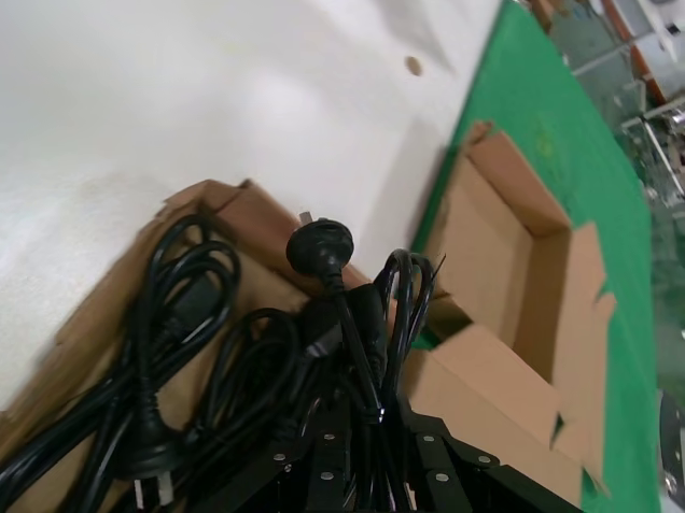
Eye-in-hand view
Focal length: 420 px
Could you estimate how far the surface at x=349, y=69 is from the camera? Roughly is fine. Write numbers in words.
Forty-four centimetres.
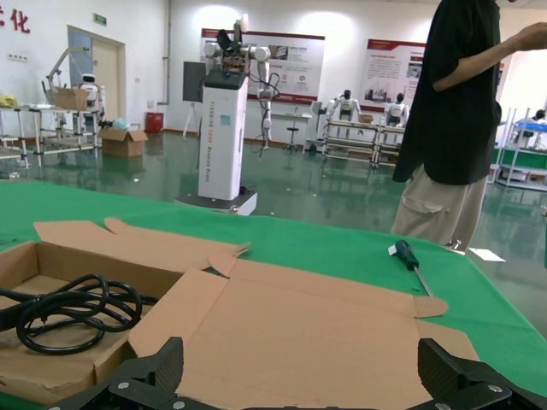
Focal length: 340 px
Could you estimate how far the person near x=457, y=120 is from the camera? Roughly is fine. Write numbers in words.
One hundred eighteen centimetres.
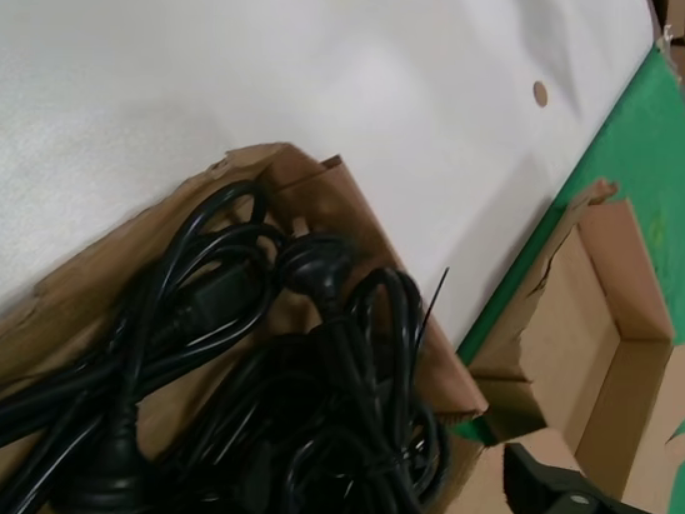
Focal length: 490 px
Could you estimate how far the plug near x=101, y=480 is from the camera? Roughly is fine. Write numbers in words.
Seventeen centimetres.
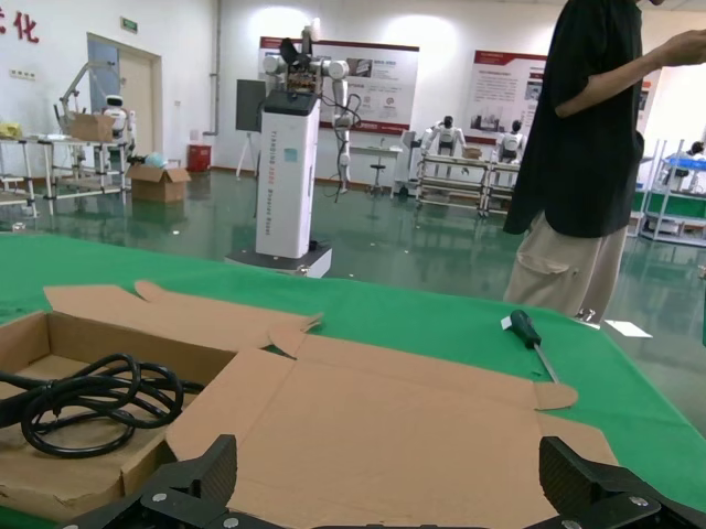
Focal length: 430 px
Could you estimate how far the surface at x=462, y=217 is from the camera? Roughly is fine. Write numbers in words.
Five hundred fifty-nine centimetres.
